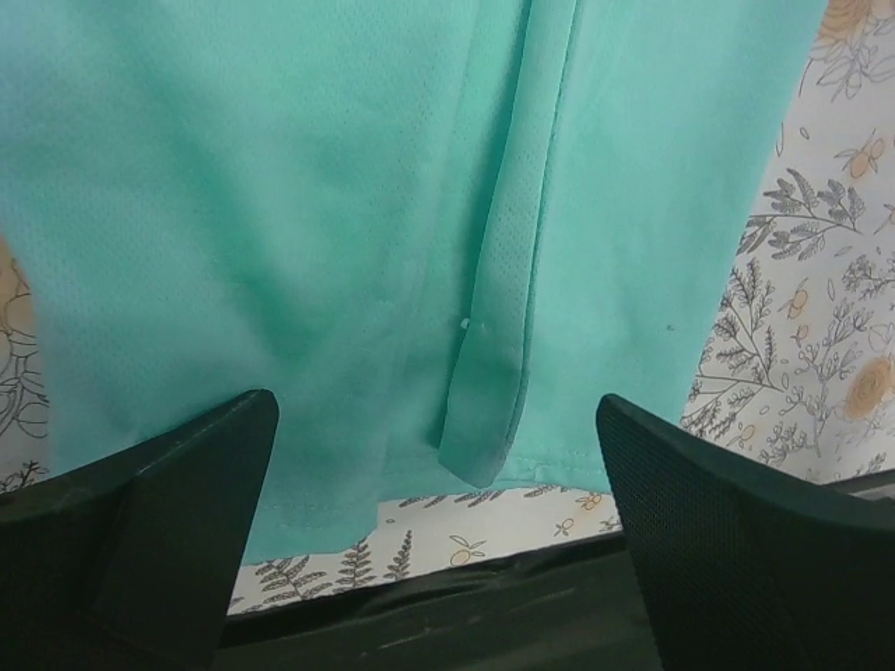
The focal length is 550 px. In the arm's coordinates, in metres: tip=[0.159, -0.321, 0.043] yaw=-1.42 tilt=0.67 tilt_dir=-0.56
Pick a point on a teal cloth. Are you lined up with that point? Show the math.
Teal cloth: at (442, 222)
Going straight down, the gripper lands at: (401, 377)
Offset right in the image: about 0.016 m
Offset up in the image: about 0.044 m
Image right, in the arm's axes = (cos(yaw), sin(yaw)) = (cos(-1.42), sin(-1.42)) = (0.150, -0.989)
Image up, in the arm's axes = (-sin(yaw), cos(yaw)) = (0.989, 0.150)
Move = offset right * image right + offset up * image up = 0.016 * (0.150, -0.989) + 0.044 * (0.989, 0.150) = (0.046, -0.009) m
New position = tip + move = (0.159, -0.321) + (0.046, -0.009) = (0.205, -0.330) m
Length of the move = sqrt(0.046^2 + (-0.009)^2) = 0.047 m
Lined up (within 0.02 m)? 0.047 >= 0.02, so no
